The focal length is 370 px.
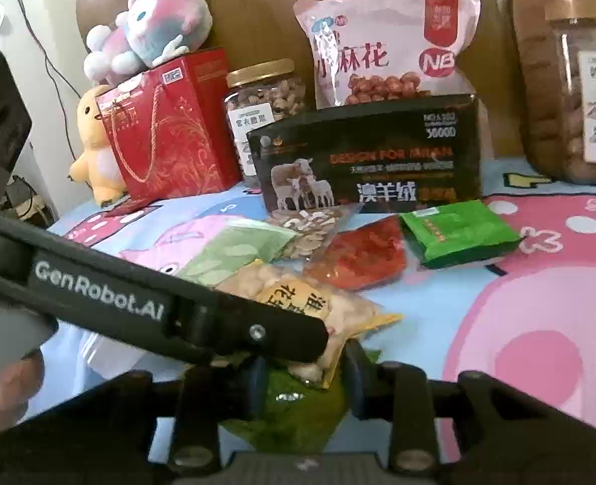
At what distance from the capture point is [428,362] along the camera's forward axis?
0.495ft

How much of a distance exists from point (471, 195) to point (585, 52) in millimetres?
168

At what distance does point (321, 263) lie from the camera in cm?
23.4

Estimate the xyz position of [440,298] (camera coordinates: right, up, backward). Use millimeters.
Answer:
(75, -29, -186)

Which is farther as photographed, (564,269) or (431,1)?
(431,1)

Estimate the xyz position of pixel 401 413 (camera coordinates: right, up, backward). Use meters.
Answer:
(0.021, -0.035, -0.070)

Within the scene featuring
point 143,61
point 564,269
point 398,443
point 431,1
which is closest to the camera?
point 398,443

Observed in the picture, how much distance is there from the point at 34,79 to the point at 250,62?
562 mm

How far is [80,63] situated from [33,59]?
130 mm

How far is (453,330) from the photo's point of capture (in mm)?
163

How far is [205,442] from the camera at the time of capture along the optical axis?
0.197 ft

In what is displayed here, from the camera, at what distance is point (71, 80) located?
705 mm

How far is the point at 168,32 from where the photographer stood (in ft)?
1.411

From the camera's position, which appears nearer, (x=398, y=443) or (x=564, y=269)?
(x=398, y=443)

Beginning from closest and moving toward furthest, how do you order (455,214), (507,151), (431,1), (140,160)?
(455,214)
(431,1)
(507,151)
(140,160)

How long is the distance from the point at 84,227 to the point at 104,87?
0.766 feet

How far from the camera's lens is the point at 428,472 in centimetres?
5.0

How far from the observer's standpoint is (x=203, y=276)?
23.0 centimetres

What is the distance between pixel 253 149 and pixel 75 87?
0.679m

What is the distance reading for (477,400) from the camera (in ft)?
0.233

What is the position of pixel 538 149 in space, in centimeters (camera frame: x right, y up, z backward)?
(27.4, 10.9, -35.6)

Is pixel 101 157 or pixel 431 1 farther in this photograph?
pixel 101 157

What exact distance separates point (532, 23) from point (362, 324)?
414 mm
